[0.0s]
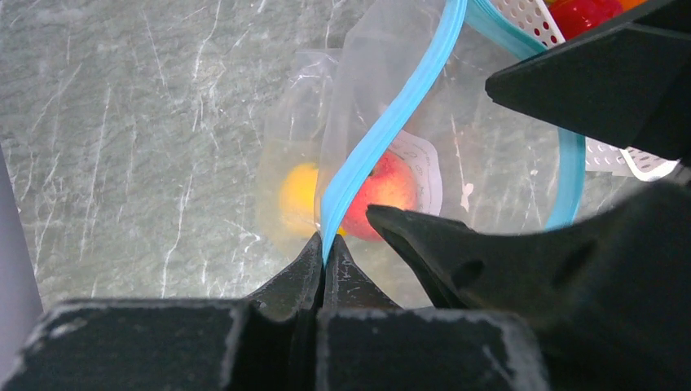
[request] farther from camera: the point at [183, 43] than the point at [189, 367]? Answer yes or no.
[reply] yes
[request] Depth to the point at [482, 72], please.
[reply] 39.7 cm
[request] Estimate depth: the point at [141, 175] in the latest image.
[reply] 39.4 cm
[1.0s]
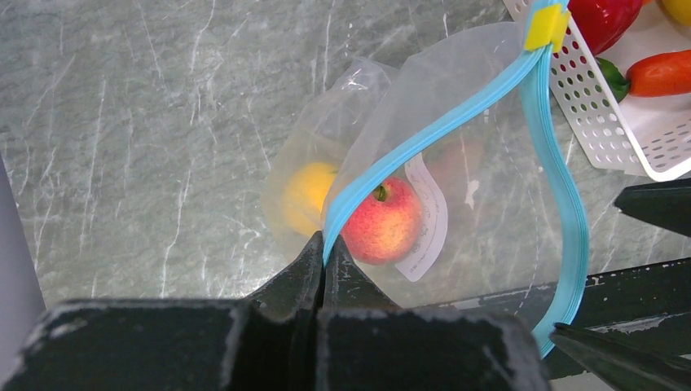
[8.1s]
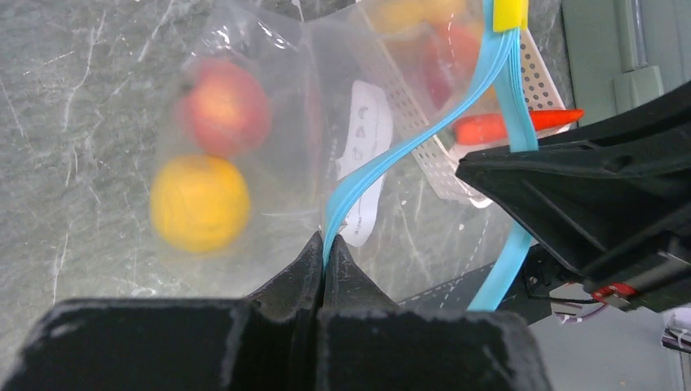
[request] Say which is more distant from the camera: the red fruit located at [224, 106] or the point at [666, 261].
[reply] the red fruit located at [224, 106]
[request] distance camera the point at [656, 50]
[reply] 48.8 cm
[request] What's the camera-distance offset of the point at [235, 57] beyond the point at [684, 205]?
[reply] 29.3 cm
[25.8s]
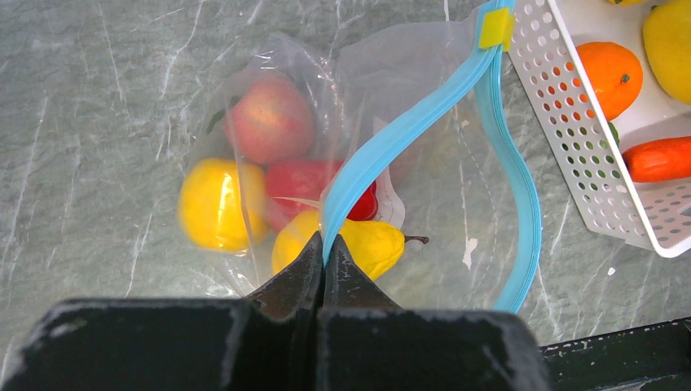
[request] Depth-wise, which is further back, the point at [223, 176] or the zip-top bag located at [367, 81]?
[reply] the zip-top bag located at [367, 81]
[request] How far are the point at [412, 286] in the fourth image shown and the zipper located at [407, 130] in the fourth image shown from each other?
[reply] 27.4 cm
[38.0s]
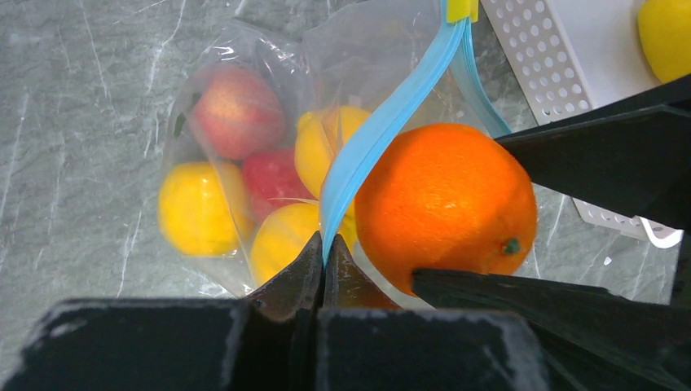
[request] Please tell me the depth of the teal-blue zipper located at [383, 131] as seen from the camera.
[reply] 11.5 cm
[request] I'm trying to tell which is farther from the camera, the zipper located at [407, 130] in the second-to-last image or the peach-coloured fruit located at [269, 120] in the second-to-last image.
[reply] the peach-coloured fruit
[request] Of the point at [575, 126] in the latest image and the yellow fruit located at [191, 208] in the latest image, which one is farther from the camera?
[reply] the yellow fruit located at [191, 208] in the latest image
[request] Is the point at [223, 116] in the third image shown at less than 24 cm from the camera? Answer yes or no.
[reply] no
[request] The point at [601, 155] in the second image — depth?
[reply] 36.3 cm
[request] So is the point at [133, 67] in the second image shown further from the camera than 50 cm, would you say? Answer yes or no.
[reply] no
